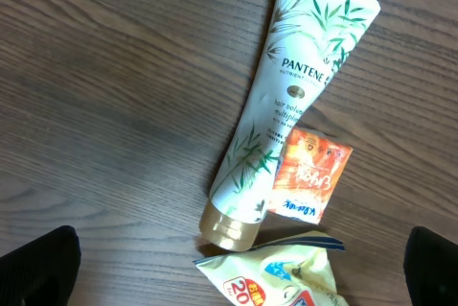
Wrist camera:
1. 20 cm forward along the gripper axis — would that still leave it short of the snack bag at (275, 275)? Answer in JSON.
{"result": false}
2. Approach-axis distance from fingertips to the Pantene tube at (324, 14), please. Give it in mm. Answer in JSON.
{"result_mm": 156}
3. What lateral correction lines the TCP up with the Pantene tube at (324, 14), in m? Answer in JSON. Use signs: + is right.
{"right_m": 0.060}
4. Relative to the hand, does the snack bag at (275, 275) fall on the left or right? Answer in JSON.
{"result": "right"}
